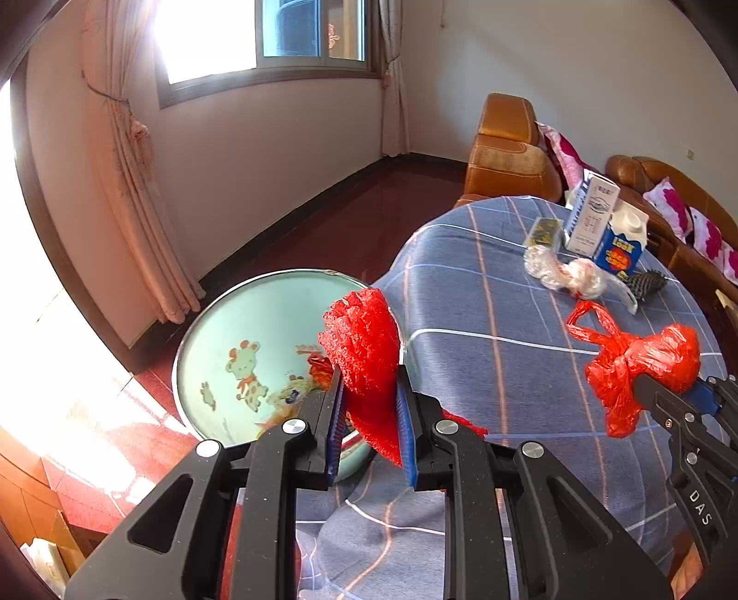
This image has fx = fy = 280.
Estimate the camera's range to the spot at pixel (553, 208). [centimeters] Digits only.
44.8
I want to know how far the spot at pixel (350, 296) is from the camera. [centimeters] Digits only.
11.4
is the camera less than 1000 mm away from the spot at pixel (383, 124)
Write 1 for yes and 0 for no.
0
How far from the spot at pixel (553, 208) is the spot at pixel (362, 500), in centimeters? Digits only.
56.9
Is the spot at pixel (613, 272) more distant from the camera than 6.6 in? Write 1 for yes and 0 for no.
1
